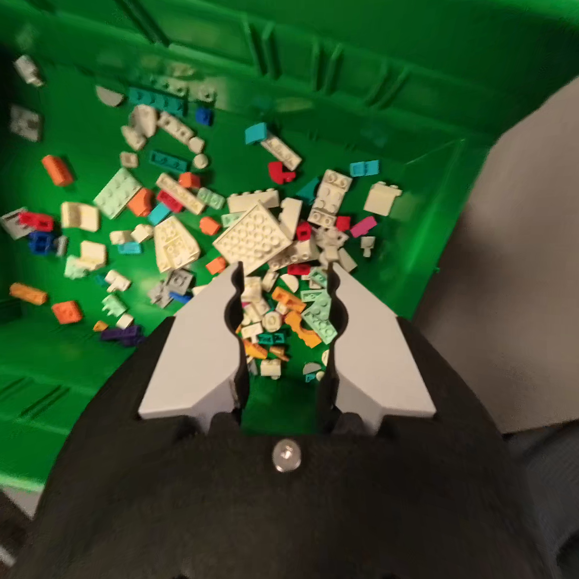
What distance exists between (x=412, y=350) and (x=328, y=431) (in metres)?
0.126

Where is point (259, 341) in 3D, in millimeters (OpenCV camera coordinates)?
(-23, 41, 192)

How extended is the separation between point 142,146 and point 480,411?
0.685 ft

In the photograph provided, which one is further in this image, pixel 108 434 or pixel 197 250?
pixel 197 250

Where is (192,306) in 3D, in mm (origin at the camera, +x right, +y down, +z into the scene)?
(-39, 7, 97)

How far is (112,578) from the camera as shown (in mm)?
36

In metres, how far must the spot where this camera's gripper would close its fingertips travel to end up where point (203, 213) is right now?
0.071

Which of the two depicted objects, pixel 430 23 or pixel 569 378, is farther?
pixel 569 378

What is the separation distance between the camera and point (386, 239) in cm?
15.5

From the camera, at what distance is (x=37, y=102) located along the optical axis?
0.496 feet

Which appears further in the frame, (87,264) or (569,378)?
(569,378)

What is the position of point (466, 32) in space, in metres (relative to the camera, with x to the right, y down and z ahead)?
(0.046, -0.066, 0.062)

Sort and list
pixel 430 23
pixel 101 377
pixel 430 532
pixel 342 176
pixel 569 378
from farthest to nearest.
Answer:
pixel 569 378, pixel 101 377, pixel 342 176, pixel 430 23, pixel 430 532

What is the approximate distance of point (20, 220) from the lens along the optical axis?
0.538ft

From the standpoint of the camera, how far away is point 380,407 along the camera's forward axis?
0.206ft

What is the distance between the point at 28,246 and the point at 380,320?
24.8 cm

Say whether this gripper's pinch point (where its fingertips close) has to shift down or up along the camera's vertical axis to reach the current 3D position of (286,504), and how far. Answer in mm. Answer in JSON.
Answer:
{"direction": "down", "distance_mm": 54}

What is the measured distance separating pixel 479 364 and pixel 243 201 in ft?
0.725

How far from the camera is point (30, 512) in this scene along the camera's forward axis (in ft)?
0.937

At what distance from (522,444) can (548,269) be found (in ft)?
0.664

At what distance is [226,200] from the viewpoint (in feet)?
0.537

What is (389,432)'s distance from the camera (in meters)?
0.061

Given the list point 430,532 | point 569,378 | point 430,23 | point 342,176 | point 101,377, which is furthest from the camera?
point 569,378

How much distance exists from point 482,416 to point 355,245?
4.97 inches

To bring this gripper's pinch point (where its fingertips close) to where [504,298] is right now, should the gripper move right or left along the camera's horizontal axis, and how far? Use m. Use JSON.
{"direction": "right", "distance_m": 0.158}

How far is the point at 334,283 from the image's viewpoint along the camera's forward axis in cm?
12.5

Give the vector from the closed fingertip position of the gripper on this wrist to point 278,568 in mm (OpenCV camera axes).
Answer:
(-2, 58, -115)
